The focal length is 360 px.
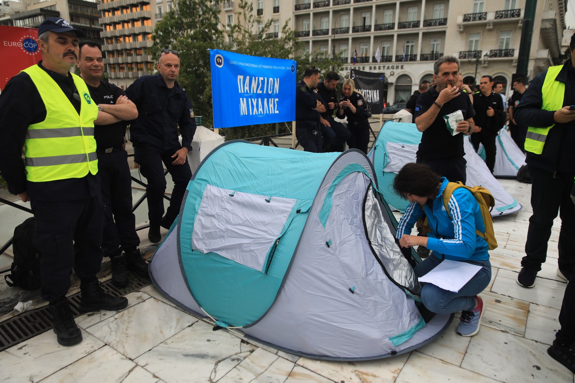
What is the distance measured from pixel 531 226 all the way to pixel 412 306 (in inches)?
59.2

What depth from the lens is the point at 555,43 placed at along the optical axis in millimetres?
38312

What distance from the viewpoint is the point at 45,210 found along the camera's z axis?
233cm

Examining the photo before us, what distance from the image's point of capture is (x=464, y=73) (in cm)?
3161

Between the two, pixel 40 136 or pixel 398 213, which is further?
pixel 398 213

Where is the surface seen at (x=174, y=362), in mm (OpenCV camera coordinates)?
(-709, 1077, 2252)

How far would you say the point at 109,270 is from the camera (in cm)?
343

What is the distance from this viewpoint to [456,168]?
3389mm

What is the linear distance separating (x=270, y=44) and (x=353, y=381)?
16.8 meters

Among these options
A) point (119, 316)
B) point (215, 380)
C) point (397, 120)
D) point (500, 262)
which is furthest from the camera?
point (397, 120)

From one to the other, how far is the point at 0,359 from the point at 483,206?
3.31m

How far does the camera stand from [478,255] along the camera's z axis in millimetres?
2471

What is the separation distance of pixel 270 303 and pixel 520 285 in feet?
7.87

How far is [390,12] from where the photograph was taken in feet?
114

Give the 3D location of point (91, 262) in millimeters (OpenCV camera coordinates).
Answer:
(-1494, 540, 2730)

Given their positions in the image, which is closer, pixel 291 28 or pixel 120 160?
pixel 120 160

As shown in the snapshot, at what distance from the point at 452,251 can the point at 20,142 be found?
110 inches

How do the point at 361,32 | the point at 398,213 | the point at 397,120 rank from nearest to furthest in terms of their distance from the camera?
the point at 398,213 → the point at 397,120 → the point at 361,32

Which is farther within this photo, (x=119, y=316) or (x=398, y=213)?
(x=398, y=213)

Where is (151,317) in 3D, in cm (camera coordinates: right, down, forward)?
(-104, 96, 272)

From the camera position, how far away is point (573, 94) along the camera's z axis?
2697mm

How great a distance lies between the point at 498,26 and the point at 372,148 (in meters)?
32.3

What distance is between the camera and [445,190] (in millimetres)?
2420
